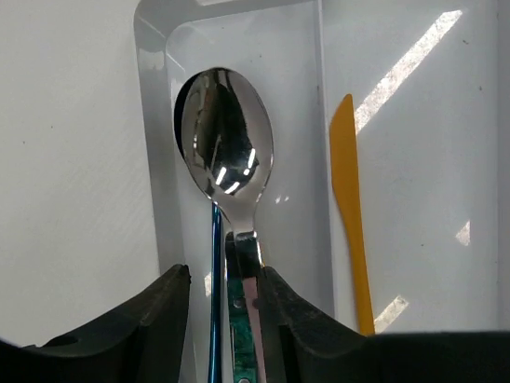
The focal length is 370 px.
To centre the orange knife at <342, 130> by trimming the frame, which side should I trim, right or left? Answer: left
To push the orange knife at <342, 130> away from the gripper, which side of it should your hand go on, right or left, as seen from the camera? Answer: left
